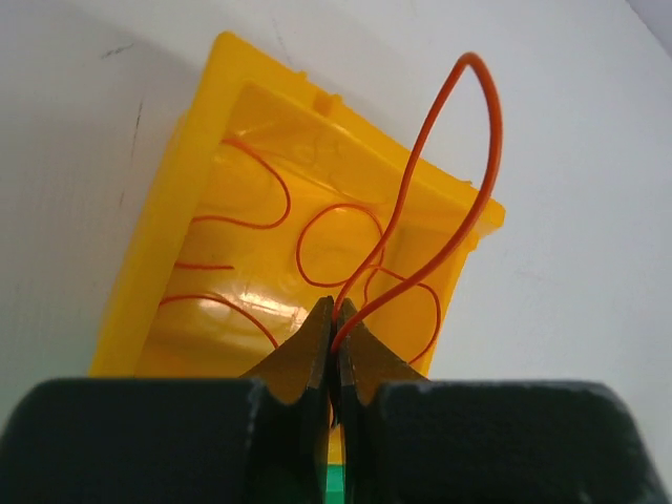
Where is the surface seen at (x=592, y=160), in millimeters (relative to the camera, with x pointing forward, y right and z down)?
(365, 234, -92)

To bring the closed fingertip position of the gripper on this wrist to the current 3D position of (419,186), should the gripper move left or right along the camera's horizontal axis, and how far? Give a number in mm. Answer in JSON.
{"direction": "right", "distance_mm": 36}

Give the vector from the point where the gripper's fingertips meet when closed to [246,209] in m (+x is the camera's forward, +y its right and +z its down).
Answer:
(0.049, -0.040, -0.042)

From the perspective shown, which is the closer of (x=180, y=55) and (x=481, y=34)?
(x=180, y=55)

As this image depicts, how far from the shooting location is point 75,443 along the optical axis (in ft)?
0.100

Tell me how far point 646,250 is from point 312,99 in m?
0.488

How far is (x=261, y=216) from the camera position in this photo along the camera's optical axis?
8.02 inches

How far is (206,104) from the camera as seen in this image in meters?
0.115

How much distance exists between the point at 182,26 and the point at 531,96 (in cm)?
25.3

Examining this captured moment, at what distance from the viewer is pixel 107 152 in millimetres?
168

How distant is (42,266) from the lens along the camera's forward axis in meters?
0.162

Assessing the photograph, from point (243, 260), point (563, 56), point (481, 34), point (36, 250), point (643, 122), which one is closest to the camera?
point (36, 250)

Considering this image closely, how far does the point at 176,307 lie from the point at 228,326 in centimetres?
2.7

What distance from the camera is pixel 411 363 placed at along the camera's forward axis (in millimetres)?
227

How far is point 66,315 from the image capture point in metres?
0.169

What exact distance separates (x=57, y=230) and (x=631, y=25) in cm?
47.7

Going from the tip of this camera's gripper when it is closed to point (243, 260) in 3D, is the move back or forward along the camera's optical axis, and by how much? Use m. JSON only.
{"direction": "forward", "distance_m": 0.052}

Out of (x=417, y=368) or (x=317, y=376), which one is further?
(x=417, y=368)

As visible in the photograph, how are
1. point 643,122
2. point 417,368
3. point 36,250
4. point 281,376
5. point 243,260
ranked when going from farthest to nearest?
point 643,122 → point 417,368 → point 243,260 → point 36,250 → point 281,376

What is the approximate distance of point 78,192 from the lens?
165 mm

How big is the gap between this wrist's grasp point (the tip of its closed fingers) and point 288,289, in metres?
0.071

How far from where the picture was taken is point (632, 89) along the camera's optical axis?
15.13 inches

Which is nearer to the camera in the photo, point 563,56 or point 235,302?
point 235,302

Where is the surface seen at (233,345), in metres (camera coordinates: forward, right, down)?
(0.205, -0.050, 0.042)

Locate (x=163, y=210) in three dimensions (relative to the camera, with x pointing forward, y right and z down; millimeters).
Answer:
(114, -47, -14)

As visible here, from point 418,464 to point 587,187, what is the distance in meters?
0.413

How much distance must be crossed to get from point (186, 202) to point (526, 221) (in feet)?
0.943
